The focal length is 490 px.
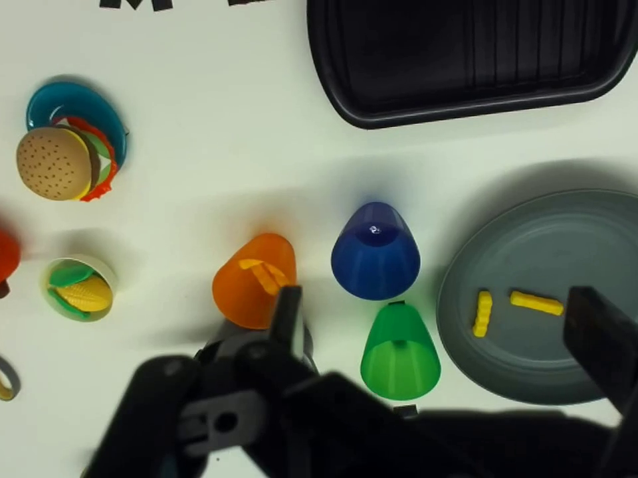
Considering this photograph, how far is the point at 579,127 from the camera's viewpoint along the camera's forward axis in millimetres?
429

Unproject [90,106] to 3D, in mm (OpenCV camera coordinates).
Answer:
(-215, -125, 467)

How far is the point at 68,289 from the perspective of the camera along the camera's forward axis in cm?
51.4

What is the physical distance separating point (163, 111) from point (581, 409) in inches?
22.67

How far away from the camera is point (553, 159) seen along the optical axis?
44.3 centimetres

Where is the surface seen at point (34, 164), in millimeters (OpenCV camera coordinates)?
(-247, -65, 434)

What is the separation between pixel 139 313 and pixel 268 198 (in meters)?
0.225

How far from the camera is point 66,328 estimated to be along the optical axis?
2.008 ft

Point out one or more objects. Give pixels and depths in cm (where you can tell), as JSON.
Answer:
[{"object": "blue cup", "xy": [375, 255], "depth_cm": 48.9}, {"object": "plate", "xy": [634, 246], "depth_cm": 46.7}, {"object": "green cup", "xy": [401, 346]}, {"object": "orange cup", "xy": [243, 293], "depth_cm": 49.2}, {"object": "counter", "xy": [209, 99], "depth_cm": 45.9}]

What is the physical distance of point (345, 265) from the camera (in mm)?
453

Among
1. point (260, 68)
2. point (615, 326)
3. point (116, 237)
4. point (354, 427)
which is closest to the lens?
point (354, 427)

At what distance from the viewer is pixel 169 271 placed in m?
0.553

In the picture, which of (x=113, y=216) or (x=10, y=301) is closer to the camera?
(x=113, y=216)

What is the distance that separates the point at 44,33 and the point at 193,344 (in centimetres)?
36.0

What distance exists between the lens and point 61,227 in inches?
21.38

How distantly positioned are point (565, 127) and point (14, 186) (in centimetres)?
55.3

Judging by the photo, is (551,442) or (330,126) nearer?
(551,442)

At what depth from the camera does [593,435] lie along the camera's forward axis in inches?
3.46
